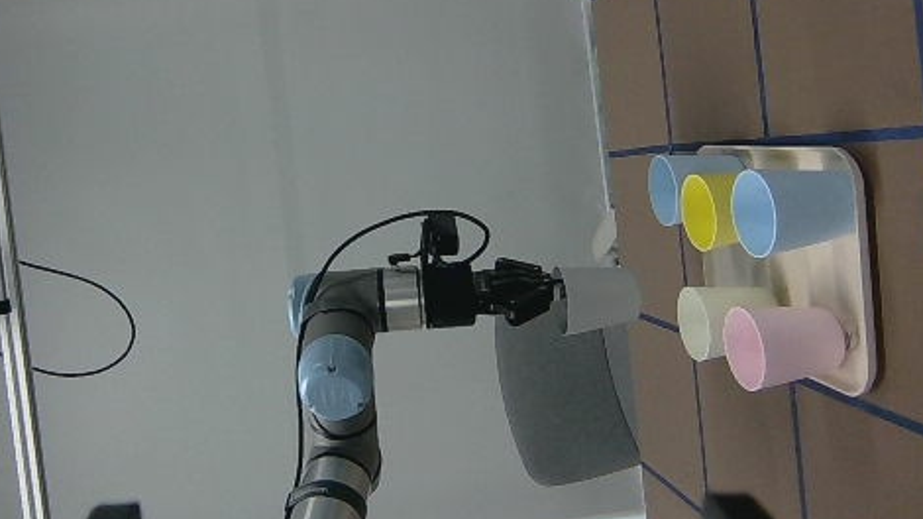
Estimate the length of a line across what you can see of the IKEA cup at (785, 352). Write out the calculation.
Physical span: about 6.6 cm
Endpoints: (785, 307), (785, 382)
Span in pixels = 382 - 307 = 75 px
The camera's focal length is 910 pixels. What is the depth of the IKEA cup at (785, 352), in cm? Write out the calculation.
Distance from the camera = focal length * physical span / span in pixels = 910 * 6.6 / 75 = 80.1 cm
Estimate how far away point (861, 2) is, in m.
0.74
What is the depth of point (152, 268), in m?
2.53
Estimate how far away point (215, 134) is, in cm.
253.7
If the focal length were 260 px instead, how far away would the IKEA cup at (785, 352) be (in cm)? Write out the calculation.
Distance from the camera = focal length * physical span / span in pixels = 260 * 6.6 / 75 = 22.9 cm
